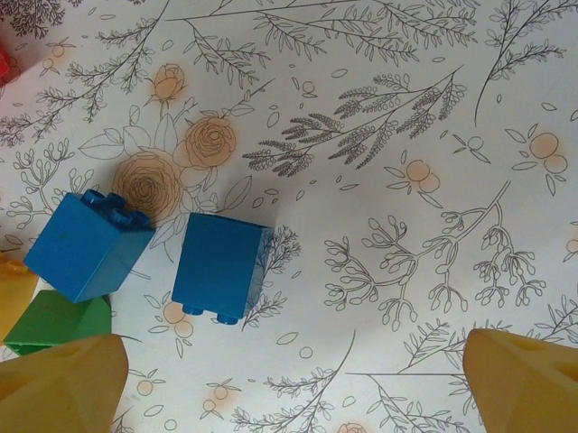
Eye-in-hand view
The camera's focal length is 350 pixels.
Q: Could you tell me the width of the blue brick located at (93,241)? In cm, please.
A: 4.3
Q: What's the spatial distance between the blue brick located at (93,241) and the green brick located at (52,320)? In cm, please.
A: 4.6
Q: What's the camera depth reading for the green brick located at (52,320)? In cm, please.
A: 16.1
